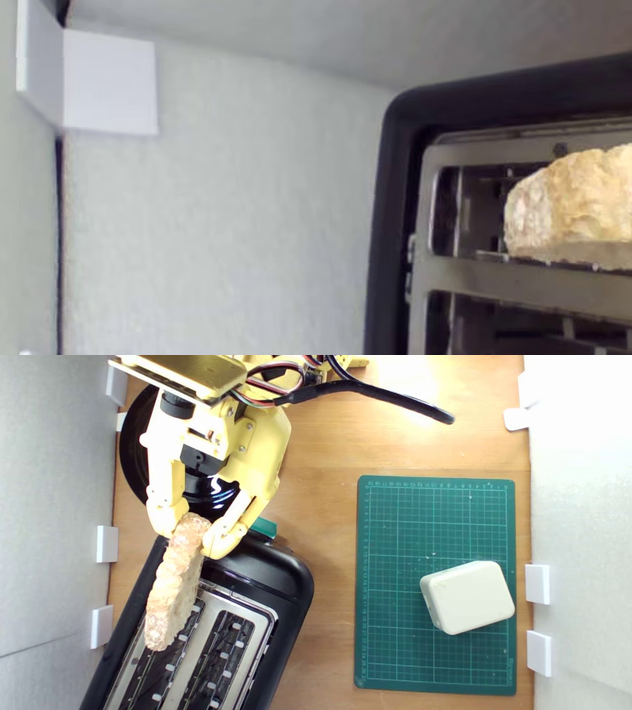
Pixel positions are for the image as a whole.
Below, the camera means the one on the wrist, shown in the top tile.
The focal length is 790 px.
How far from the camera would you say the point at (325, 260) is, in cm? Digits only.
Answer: 62.7
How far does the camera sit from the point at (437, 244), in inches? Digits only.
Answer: 19.5
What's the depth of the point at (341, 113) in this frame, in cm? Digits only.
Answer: 68.5
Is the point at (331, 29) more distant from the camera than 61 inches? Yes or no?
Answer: no
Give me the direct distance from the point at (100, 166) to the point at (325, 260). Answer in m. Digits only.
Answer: 0.178
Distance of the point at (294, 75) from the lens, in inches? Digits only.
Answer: 26.7
